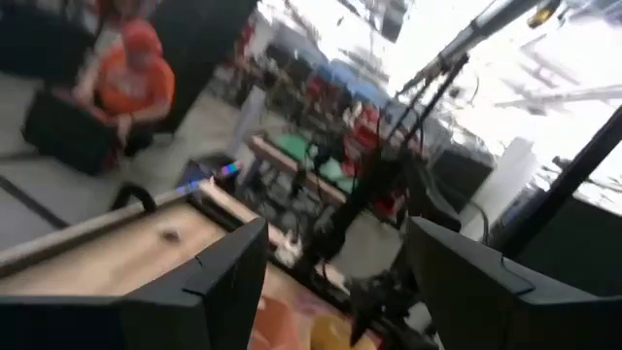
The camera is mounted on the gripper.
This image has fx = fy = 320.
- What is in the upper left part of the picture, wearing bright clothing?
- It is a person dressed in orange-red.
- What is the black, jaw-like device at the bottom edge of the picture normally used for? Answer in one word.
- Gripping
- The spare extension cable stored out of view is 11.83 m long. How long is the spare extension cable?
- 11.83 m
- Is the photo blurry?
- Yes, it is blurry.
- Tell me the distance from the viewpoint to the spot at pixel (228, 179).
- 2.08m
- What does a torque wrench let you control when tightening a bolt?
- The torque applied to it
